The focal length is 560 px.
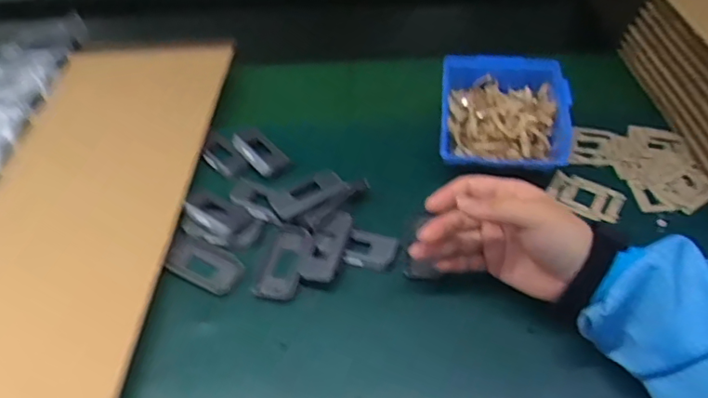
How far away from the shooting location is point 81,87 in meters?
0.677

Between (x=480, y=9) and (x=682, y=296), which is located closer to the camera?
(x=682, y=296)

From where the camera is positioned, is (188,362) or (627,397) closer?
(627,397)

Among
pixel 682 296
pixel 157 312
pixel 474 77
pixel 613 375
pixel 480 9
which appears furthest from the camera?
pixel 480 9

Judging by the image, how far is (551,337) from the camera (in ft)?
1.454

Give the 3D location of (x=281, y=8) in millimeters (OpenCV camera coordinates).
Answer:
(-112, -295, 861)

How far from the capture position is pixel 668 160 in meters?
0.552

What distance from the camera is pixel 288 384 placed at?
442mm

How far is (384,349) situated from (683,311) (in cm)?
22.1

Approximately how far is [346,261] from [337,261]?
0.45 inches

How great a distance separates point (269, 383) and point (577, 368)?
240 millimetres

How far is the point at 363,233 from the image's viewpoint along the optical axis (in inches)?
20.37

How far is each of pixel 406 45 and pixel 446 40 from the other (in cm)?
6.2

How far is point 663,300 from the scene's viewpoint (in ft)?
1.244

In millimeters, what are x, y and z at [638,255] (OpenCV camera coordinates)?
(205, 40, 399)

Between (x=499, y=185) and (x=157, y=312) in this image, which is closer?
(x=499, y=185)

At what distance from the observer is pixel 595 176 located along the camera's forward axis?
1.816 feet

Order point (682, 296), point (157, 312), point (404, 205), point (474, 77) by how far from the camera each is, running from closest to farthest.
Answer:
1. point (682, 296)
2. point (157, 312)
3. point (404, 205)
4. point (474, 77)

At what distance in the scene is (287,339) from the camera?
18.19 inches

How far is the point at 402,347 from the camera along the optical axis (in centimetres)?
46.1

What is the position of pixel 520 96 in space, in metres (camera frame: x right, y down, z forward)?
(0.176, -0.109, 0.587)

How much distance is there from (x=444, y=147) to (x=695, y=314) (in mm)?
263

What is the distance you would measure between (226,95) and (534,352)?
0.500m
